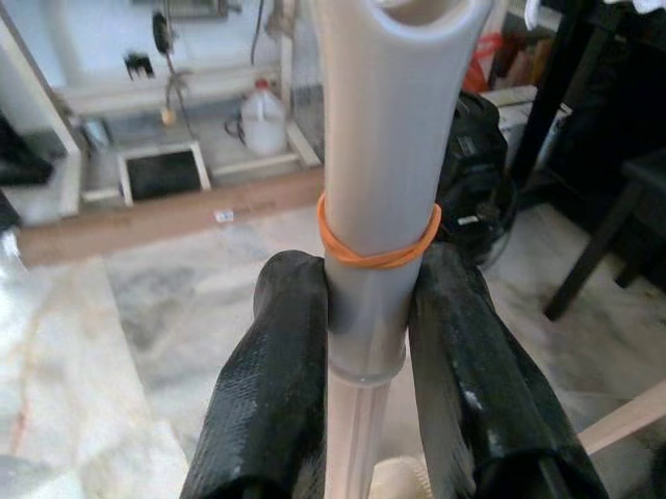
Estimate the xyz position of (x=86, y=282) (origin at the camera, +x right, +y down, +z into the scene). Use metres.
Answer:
(-0.649, 0.088, 1.093)

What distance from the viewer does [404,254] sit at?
78 millimetres

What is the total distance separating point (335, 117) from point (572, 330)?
3.749ft

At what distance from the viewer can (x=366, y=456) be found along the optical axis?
0.139m

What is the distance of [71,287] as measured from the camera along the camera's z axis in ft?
3.545

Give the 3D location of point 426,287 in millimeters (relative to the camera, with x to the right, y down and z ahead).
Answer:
(18, 8, 85)

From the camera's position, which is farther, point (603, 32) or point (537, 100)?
point (537, 100)

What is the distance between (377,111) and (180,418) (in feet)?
3.106

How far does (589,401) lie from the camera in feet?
2.956

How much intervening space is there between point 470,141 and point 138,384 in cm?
88.9

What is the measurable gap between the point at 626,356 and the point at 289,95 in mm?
1239

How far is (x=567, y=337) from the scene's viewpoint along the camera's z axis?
1.012 metres

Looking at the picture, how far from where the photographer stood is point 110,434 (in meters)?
0.844

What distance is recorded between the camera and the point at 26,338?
978 mm

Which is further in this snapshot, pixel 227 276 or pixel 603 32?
pixel 227 276

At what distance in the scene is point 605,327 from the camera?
1037 millimetres

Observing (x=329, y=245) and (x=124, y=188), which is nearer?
(x=329, y=245)

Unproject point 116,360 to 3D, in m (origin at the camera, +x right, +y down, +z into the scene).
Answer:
(-0.499, 0.253, 0.950)

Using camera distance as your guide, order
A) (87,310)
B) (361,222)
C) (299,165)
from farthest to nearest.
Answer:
(299,165) → (87,310) → (361,222)

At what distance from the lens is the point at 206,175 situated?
127.9 centimetres

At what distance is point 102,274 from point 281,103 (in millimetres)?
750

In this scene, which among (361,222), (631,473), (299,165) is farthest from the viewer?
(299,165)

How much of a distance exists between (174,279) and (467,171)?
30.67 inches
